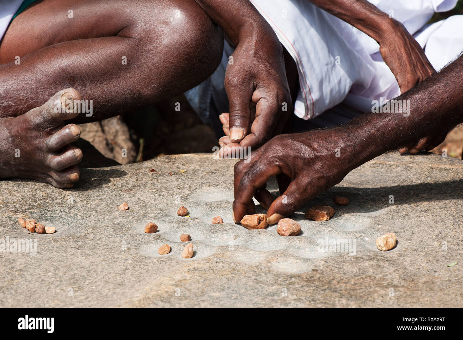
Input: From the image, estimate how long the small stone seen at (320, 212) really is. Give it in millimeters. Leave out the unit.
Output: 30
